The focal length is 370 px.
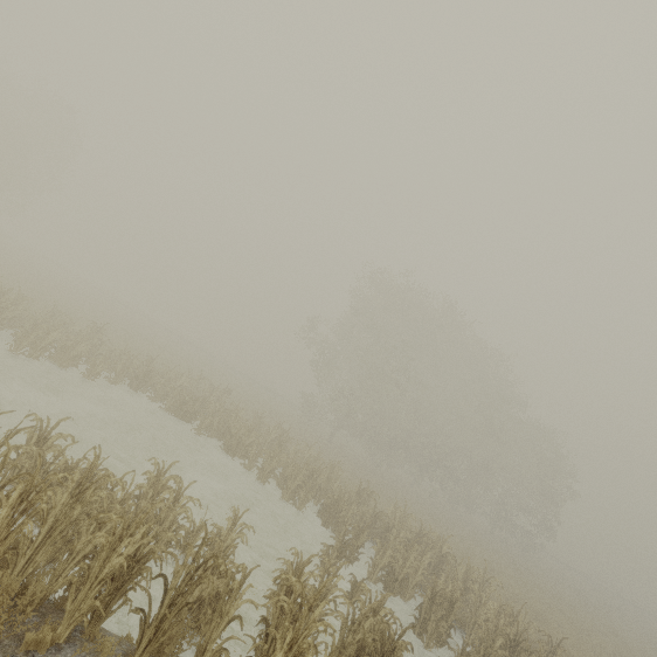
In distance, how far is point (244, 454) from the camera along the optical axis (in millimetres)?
17063

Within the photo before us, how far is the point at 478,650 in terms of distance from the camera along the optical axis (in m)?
9.60

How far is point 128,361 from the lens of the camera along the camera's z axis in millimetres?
18738

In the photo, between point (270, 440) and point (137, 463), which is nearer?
point (137, 463)

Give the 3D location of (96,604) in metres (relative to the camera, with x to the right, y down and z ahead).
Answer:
(-2.84, 3.41, 4.72)

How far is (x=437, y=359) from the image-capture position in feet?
112

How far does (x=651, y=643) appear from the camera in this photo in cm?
2790

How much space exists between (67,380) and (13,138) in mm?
32028

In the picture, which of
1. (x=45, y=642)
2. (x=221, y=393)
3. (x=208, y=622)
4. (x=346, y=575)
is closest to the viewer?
(x=45, y=642)

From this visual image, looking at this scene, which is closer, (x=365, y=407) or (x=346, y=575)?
(x=346, y=575)

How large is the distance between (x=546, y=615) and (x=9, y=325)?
27588 mm

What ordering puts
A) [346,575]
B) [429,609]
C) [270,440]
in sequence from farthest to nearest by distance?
[270,440], [346,575], [429,609]

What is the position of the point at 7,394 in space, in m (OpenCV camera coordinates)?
(-10.21, 2.13, 12.26)

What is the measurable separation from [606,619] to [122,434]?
111 ft

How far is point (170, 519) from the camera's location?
8.28 meters

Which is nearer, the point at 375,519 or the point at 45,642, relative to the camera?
the point at 45,642

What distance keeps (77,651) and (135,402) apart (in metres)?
14.5

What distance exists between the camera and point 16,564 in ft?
16.7

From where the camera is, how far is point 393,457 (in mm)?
32007
